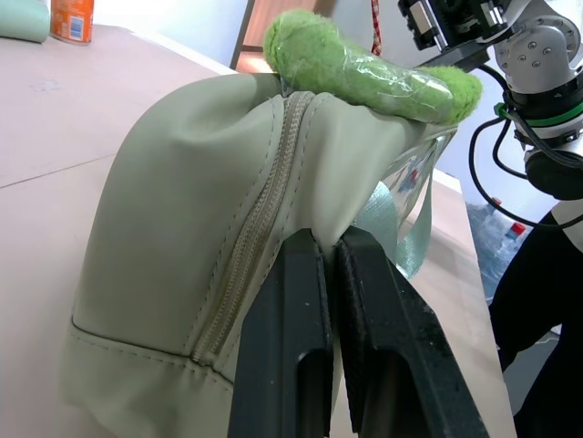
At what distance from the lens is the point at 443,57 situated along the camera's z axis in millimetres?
211

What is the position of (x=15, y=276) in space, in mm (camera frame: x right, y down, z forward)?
(-150, 32, 189)

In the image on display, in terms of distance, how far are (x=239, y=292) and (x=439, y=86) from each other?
0.090m

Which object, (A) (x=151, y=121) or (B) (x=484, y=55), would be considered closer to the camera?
(A) (x=151, y=121)

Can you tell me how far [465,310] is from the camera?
1.132 feet

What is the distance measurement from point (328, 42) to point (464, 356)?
0.276 m

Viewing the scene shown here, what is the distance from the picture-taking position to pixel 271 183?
0.329ft

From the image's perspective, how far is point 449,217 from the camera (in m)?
0.575

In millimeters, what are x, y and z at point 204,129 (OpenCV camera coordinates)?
(-27, -27, 107)

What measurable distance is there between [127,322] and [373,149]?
89mm

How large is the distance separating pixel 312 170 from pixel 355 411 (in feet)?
0.194

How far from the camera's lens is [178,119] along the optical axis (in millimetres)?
105

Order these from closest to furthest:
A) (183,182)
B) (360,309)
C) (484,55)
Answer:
(360,309), (183,182), (484,55)

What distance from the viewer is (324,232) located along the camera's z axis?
0.304 feet

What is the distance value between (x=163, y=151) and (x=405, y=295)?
0.075m

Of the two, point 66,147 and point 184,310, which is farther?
point 66,147

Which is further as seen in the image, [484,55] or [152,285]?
[484,55]

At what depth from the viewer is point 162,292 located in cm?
10.4

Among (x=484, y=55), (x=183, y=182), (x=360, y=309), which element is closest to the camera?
(x=360, y=309)

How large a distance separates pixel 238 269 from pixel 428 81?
0.084 meters

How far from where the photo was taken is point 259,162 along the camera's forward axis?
100 mm

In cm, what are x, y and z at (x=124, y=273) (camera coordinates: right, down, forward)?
(-4.9, 1.6, 10.3)

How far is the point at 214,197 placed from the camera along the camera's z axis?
101mm
